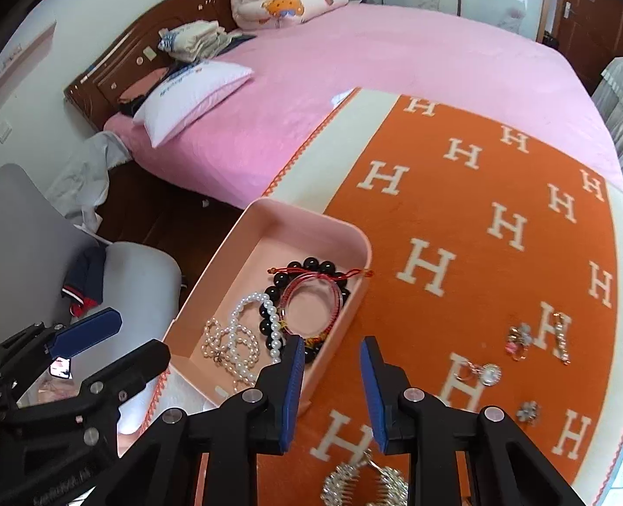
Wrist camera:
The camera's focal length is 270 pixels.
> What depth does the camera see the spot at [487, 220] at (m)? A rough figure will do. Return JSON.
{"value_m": 0.24}
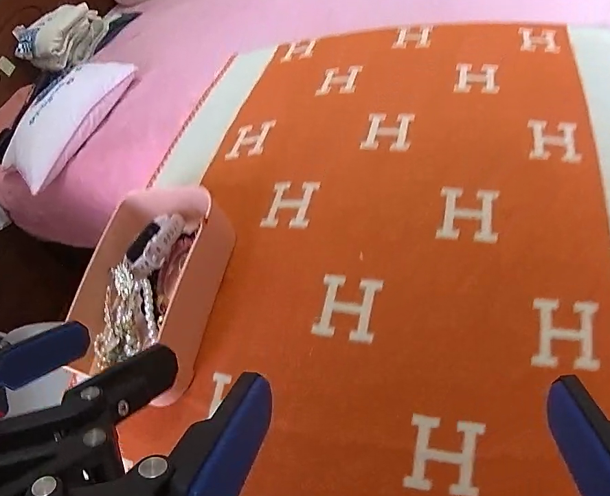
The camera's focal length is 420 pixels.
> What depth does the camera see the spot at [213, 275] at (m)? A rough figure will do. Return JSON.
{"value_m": 0.33}
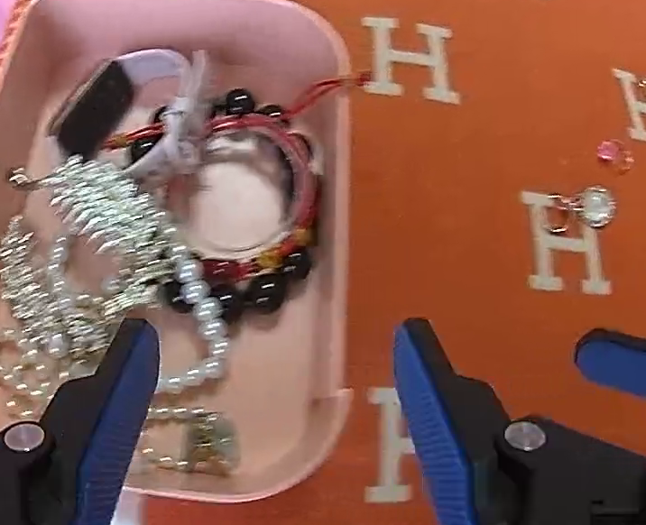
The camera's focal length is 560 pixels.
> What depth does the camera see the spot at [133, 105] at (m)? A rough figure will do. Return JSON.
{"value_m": 0.22}
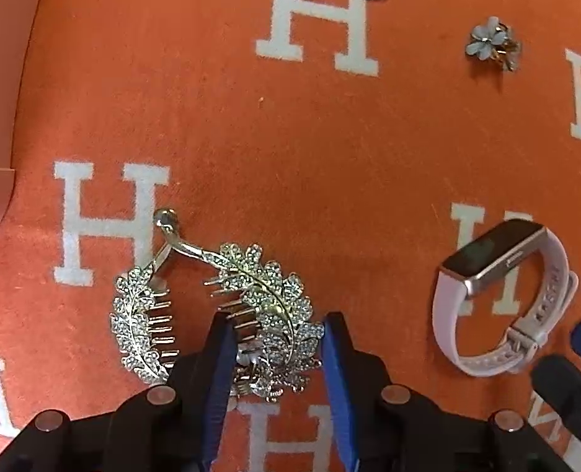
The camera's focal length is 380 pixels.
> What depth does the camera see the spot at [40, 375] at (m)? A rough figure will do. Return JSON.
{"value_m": 0.13}
